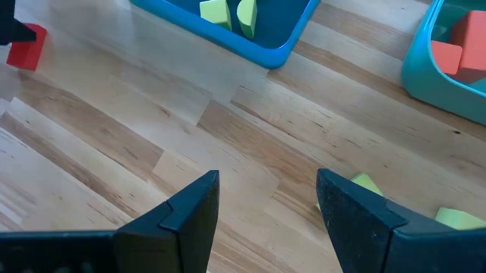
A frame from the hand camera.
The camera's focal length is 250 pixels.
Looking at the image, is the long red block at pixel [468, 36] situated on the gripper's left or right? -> right
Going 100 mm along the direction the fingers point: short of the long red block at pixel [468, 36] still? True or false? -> true
